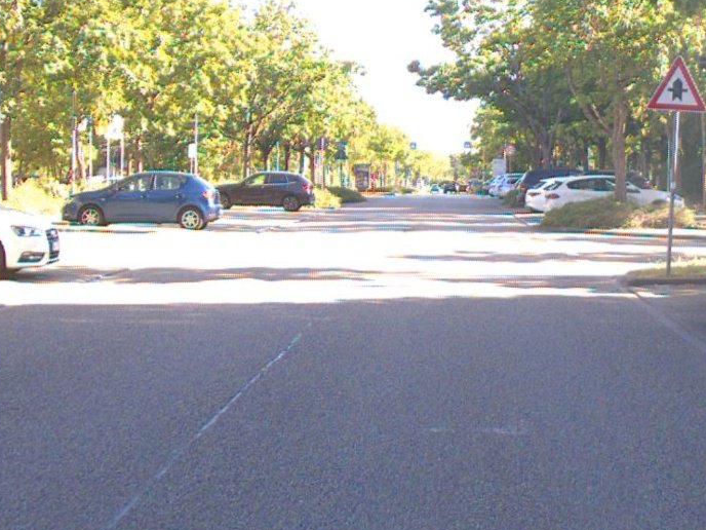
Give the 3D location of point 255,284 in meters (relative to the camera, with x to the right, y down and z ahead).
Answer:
(-1.34, 0.24, 23.04)

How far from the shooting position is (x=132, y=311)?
1867cm

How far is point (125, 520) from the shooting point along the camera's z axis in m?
7.44

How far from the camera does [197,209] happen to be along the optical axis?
42263mm

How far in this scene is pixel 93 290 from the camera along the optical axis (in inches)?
877

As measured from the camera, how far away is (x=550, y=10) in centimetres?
4574

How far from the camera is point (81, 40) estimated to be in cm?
4390

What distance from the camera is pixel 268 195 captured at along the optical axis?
66.9 meters

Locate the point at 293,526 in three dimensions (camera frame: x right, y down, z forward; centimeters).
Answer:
(-25, 109, 740)

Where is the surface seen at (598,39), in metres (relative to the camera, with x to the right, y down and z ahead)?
(6.73, -5.89, 44.89)

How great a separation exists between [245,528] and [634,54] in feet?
129

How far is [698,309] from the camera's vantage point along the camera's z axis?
62.3 feet

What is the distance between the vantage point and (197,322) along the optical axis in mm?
17288
